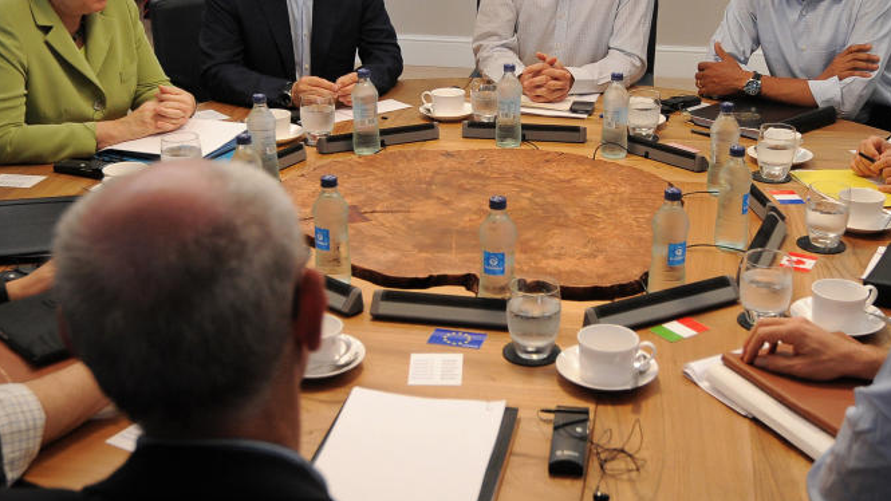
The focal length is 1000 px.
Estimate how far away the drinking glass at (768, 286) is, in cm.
184.7
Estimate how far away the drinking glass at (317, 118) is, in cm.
286.1
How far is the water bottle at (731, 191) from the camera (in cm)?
220.9
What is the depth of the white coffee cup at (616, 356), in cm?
161.5
